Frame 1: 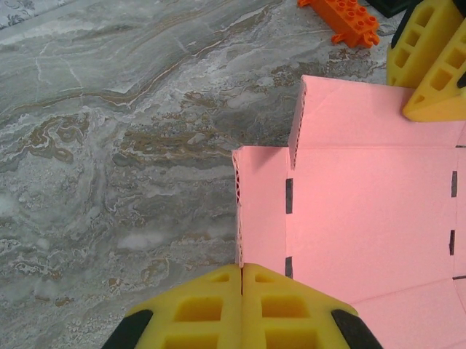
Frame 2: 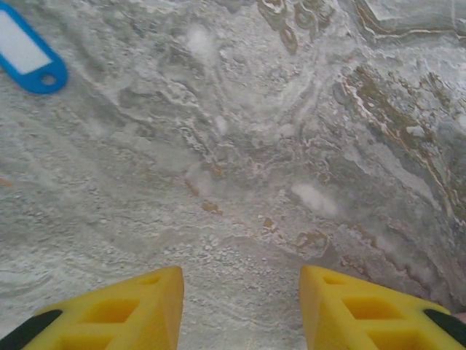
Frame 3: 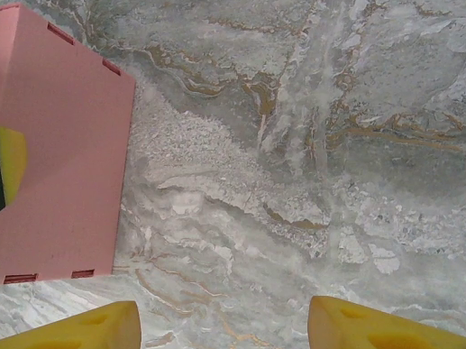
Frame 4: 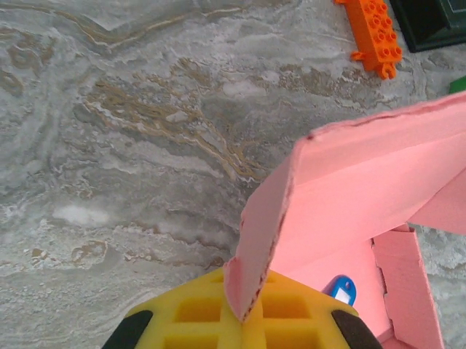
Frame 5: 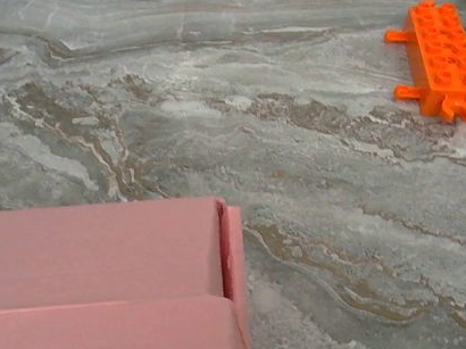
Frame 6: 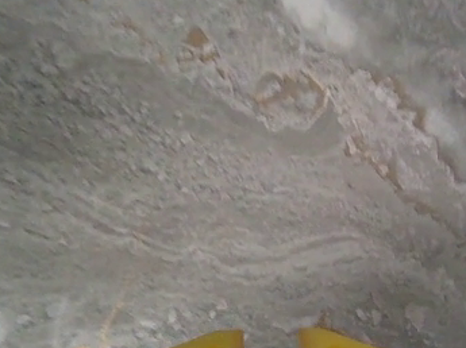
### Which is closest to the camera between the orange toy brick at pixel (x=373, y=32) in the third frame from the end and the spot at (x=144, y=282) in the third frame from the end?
The spot at (x=144, y=282) in the third frame from the end is in front.

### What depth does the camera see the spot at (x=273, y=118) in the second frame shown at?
6.6 inches or so.

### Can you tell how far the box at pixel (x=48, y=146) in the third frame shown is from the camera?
I'd say 8.0 inches.

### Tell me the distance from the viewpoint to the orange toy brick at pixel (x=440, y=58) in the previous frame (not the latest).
The orange toy brick at pixel (x=440, y=58) in the previous frame (not the latest) sits about 10.6 inches away.

